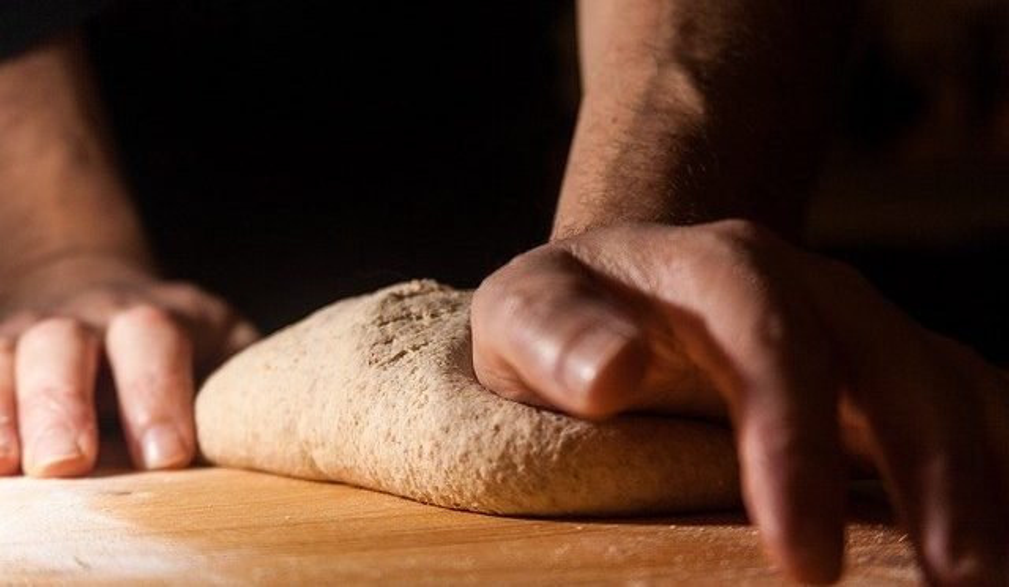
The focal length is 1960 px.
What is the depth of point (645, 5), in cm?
76.4
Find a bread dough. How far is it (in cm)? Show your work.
Position in the image: (443, 423)
Edges: (212, 376), (737, 485)
Span in pixels = sqrt((737 - 212)**2 + (485 - 376)**2) = 536 px
Physical span ~ 17.0 cm
Distance = focal length * physical span / span in pixels = 1960 * 17.0 / 536 = 62.2 cm
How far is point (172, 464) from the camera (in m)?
0.734
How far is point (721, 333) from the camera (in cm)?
48.5
